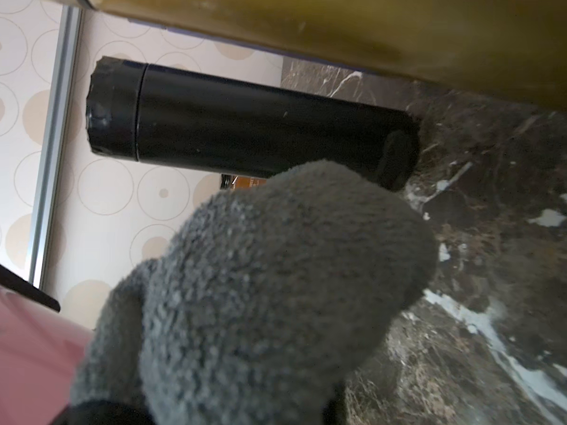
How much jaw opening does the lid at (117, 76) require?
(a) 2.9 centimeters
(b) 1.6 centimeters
(a)
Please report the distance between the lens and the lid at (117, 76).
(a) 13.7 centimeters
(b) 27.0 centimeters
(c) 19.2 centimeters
(c)
